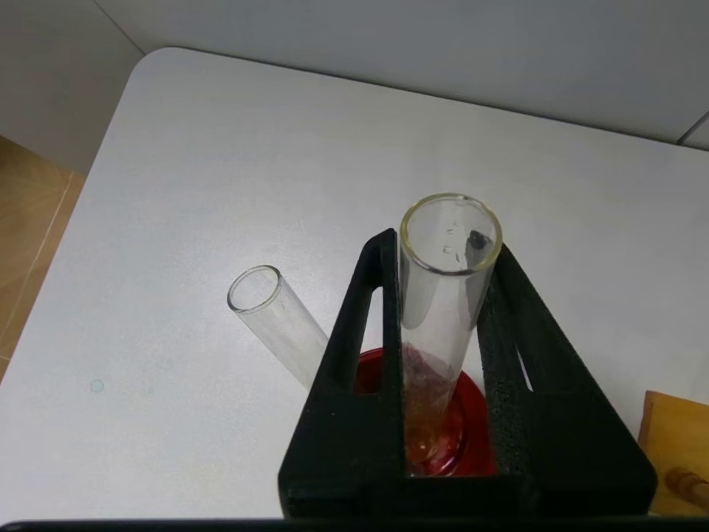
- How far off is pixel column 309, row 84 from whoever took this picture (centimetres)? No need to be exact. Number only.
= 35
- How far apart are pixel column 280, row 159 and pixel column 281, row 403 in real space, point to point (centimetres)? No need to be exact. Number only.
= 16
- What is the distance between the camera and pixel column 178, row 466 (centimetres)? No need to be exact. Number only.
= 30
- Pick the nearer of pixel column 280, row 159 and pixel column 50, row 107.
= pixel column 280, row 159
